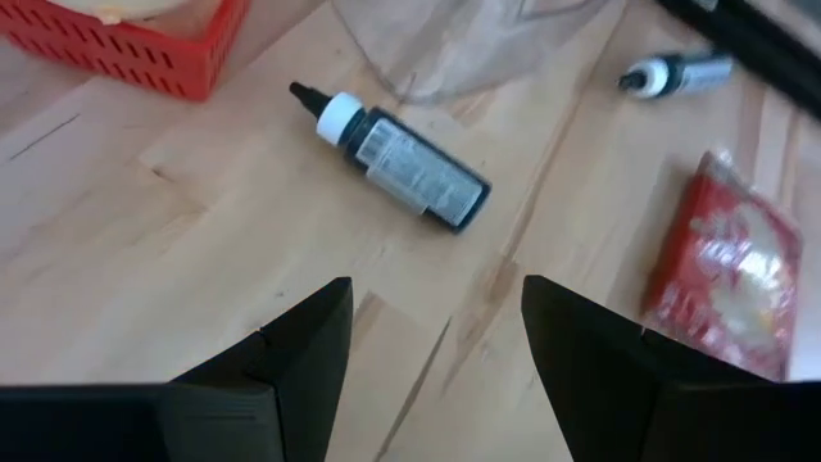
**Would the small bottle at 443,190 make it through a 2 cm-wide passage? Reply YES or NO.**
NO

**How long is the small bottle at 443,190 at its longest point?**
around 12.0 cm

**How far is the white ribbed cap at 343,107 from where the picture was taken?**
around 21.5 cm

